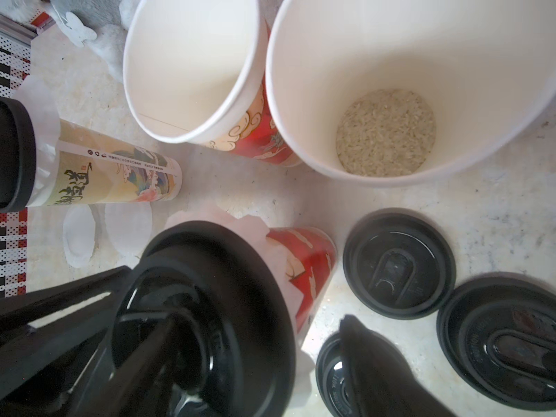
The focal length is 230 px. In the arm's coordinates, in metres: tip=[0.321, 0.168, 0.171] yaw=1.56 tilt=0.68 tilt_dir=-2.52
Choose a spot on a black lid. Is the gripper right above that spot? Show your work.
Black lid: at (398, 255)
Where the gripper would land: (259, 338)
Gap right in the picture ≈ 0.063 m
Gap up in the picture ≈ 0.019 m
Picture right, in the arm's axes = (cos(yaw), sin(yaw)) = (cos(1.56), sin(1.56)) = (0.011, 1.000)
Picture up, in the arm's axes = (-sin(yaw), cos(yaw)) = (-1.000, 0.011)
Move = gap right × picture right + gap up × picture up = 0.063 × (0.011, 1.000) + 0.019 × (-1.000, 0.011) = (-0.018, 0.063) m
New position = tip + move = (0.321, 0.168) + (-0.018, 0.063) = (0.303, 0.231) m
Length of the move = √((-0.018)² + 0.063²) = 0.066 m
Lined up (within 0.02 m)? 0.066 ≥ 0.02, so no
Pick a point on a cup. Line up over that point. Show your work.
Cup: at (196, 45)
Where the gripper would land: (259, 338)
Gap right in the picture ≈ -0.064 m
Gap up in the picture ≈ 0.157 m
Picture right, in the arm's axes = (cos(yaw), sin(yaw)) = (cos(1.56), sin(1.56)) = (0.011, 1.000)
Picture up, in the arm's axes = (-sin(yaw), cos(yaw)) = (-1.000, 0.011)
Move = gap right × picture right + gap up × picture up = -0.064 × (0.011, 1.000) + 0.157 × (-1.000, 0.011) = (-0.158, -0.062) m
New position = tip + move = (0.321, 0.168) + (-0.158, -0.062) = (0.163, 0.106) m
Length of the move = √((-0.158)² + (-0.062)²) = 0.170 m
Already lined up (within 0.02 m)? 0.170 ≥ 0.02, so no
